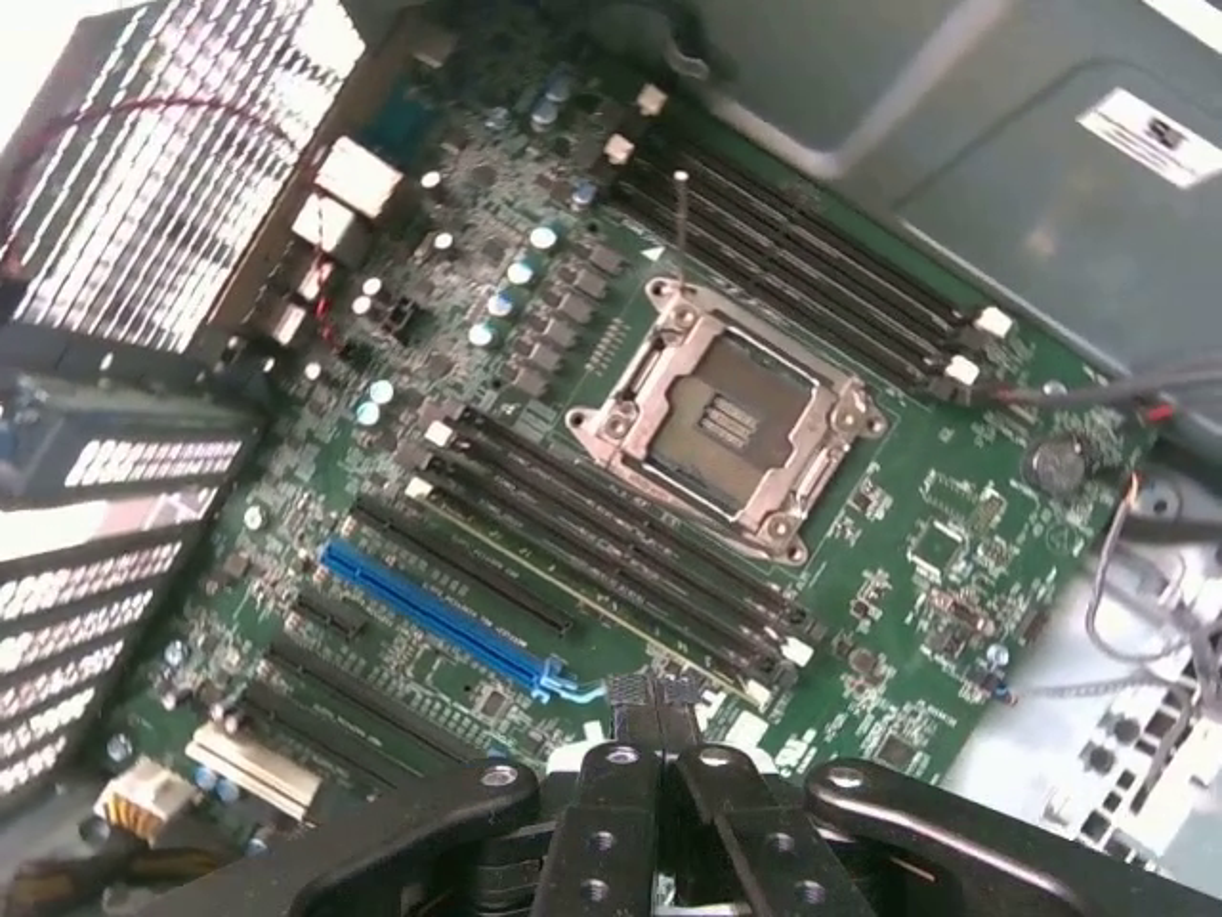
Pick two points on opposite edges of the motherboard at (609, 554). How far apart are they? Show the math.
Physical size ≈ 29.4 cm
Edges: (281, 365), (956, 754)
Size in the image = √((956 - 281)² + (754 - 365)²) = 779 px
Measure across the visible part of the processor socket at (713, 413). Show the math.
Physical size ≈ 8.4 cm
Edges: (631, 363), (826, 482)
Size in the image = √((826 - 631)² + (482 - 363)²) = 228 px
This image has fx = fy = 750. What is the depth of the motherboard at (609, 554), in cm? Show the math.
Depth = focal length × physical size / size in the image = 750 × 29.4 / 779 = 28.3 cm
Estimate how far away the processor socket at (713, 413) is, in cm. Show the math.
Depth = focal length × physical size / size in the image = 750 × 8.4 / 228 = 27.6 cm
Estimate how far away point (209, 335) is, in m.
0.244
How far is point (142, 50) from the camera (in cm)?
15.6
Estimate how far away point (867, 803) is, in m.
0.095
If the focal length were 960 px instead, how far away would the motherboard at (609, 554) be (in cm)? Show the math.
Depth = focal length × physical size / size in the image = 960 × 29.4 / 779 = 36.2 cm
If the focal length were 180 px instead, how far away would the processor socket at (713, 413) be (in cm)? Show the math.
Depth = focal length × physical size / size in the image = 180 × 8.4 / 228 = 6.6 cm
